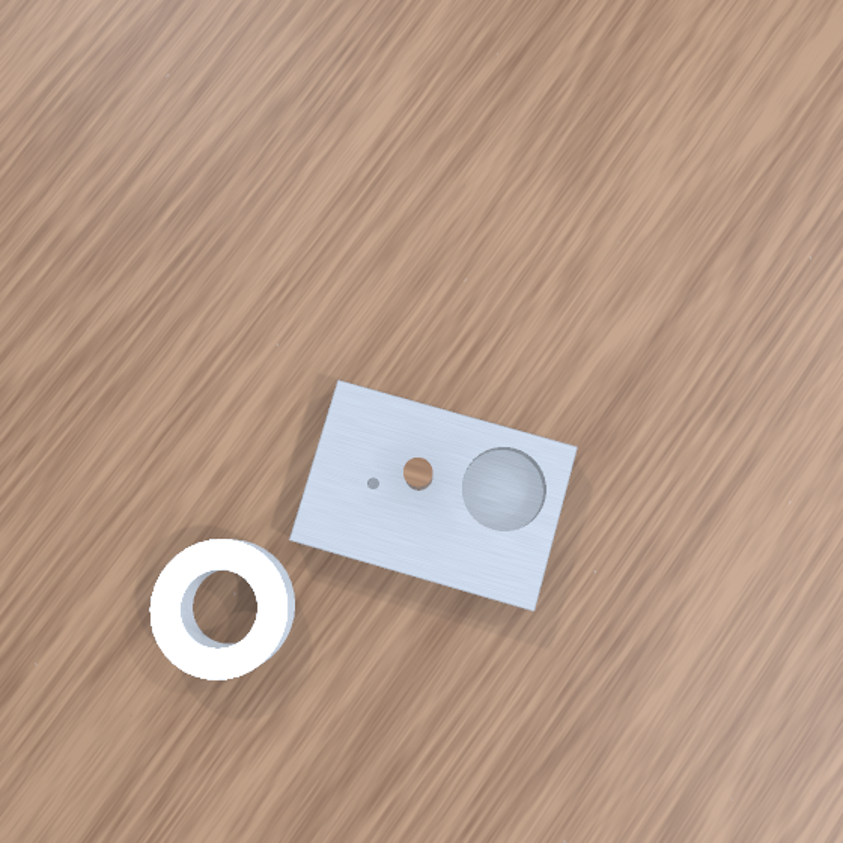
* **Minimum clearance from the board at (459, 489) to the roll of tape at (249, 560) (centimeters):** 1 cm
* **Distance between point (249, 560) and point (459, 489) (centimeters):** 9 cm
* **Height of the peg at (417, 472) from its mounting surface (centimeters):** 2 cm
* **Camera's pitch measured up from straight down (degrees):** 8 degrees
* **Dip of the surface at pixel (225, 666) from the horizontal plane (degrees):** 0 degrees
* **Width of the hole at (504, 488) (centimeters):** 4 cm
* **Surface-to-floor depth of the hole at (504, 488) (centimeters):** 1 cm
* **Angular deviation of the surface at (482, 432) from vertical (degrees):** 90 degrees
